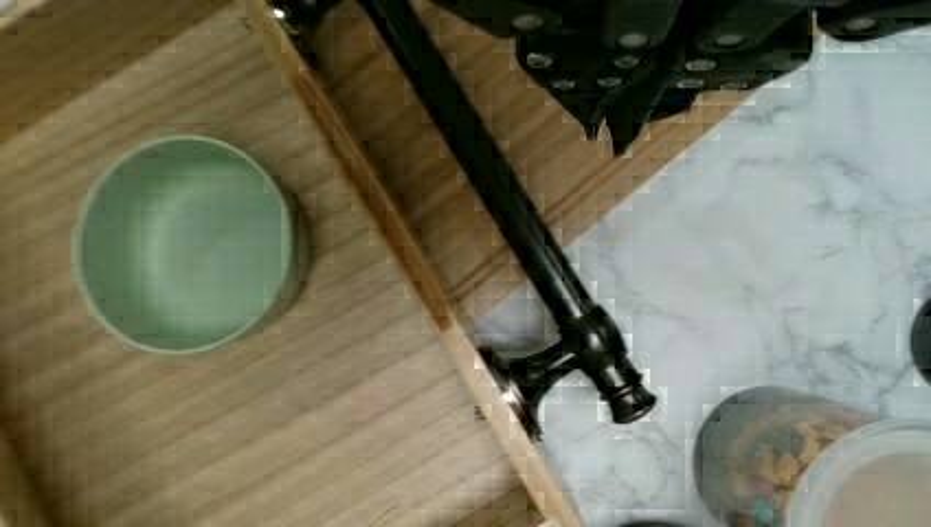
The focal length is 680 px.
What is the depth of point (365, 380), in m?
0.391
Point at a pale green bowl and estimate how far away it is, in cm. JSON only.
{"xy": [187, 240], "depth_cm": 39.2}
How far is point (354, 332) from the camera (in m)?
0.393
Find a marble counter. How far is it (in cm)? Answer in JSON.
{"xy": [791, 253], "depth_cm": 41.8}
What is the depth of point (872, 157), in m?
0.417
